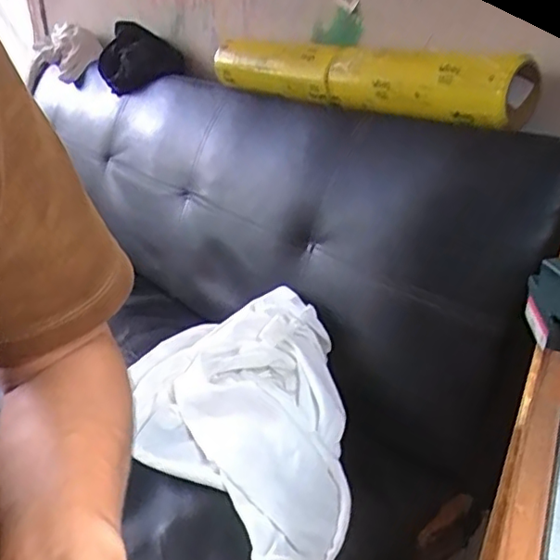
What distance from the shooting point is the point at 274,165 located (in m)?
1.036

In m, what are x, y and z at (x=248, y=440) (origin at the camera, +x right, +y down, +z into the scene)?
(-0.042, 0.210, 0.766)

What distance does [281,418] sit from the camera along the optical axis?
0.758m

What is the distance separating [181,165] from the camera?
4.227 feet

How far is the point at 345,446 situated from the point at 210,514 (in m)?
0.206

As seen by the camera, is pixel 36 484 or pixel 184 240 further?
pixel 184 240

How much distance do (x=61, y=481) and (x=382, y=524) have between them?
0.598 m

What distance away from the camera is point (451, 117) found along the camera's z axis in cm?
83.5

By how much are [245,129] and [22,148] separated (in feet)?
2.905

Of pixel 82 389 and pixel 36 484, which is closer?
pixel 36 484

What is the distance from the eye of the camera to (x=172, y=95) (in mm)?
1357

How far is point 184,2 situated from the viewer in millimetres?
1416

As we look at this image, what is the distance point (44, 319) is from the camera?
32.1 cm

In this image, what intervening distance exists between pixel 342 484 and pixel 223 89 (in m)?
0.851

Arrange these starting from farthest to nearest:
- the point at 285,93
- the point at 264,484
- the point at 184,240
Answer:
the point at 184,240 > the point at 285,93 > the point at 264,484

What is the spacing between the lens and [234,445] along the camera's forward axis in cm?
77.0

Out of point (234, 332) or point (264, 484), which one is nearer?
point (264, 484)

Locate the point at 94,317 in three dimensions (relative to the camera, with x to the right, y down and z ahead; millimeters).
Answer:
(-110, 22, 349)

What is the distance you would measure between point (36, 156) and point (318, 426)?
0.622m

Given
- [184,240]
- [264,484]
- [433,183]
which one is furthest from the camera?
[184,240]

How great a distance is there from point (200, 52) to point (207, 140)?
331mm

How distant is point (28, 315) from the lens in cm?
31.4

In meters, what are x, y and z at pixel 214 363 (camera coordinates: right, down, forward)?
(-0.099, 0.127, 0.890)
